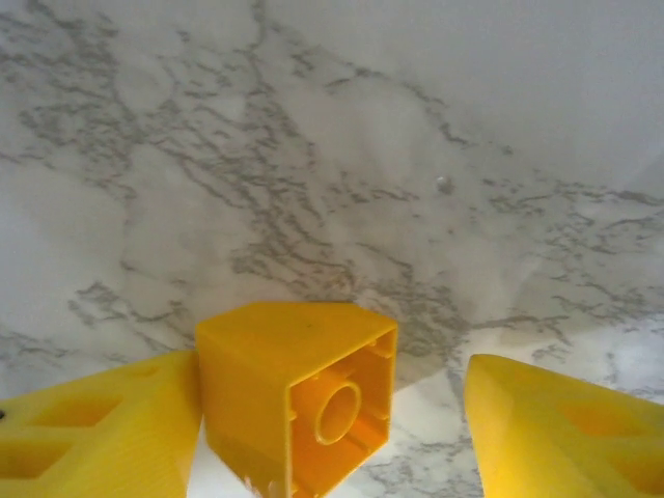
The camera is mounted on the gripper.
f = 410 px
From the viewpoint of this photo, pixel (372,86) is 8.1 cm away.
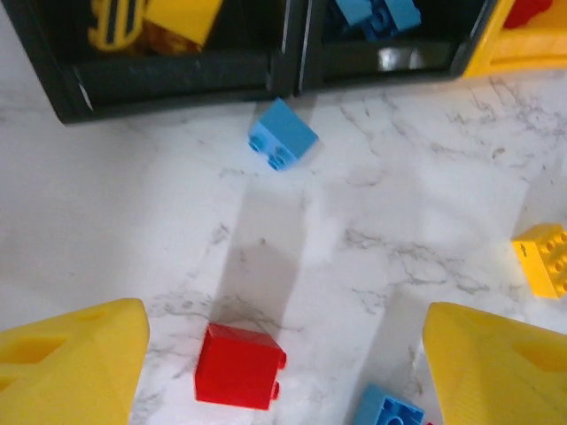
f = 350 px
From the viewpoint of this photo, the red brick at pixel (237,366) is 17.4 cm away.
